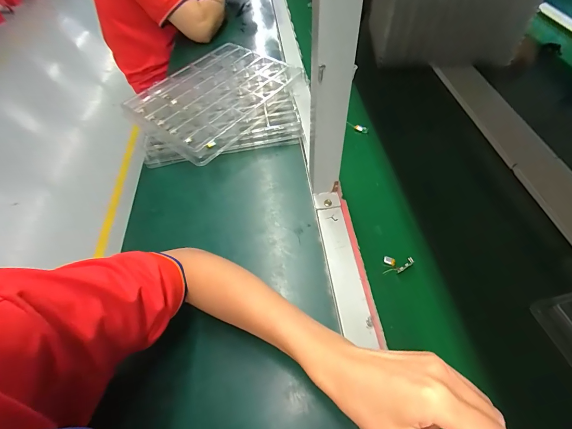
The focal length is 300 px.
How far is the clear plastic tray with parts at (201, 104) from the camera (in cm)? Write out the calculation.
Opposite edges: (131, 117), (302, 70)
Actual span ≈ 36.1 cm
Span in the image = sqrt((302 - 131)^2 + (117 - 70)^2) = 177 px
Distance from the camera = focal length * actual span / span in the image = 300 * 36.1 / 177 = 61.2 cm
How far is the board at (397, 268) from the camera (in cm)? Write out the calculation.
Opposite edges: (385, 263), (414, 261)
Actual span ≈ 4.1 cm
Span in the image = sqrt((414 - 385)^2 + (263 - 261)^2) = 29 px
Distance from the camera = focal length * actual span / span in the image = 300 * 4.1 / 29 = 42.4 cm
